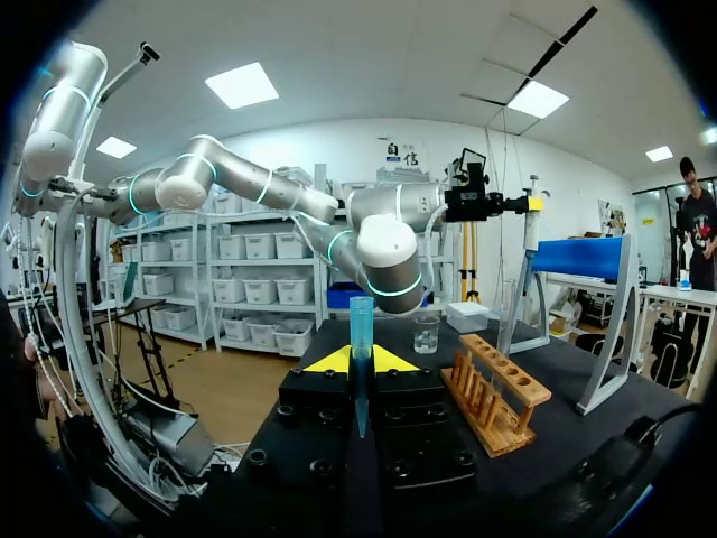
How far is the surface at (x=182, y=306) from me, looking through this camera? 238.4 cm
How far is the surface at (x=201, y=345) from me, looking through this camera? 209.2 cm
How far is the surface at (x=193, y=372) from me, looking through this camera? 150.5 cm
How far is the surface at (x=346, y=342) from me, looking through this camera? 63.9 cm
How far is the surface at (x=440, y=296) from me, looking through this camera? 229.0 cm
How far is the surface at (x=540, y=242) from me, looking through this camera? 41.8 cm
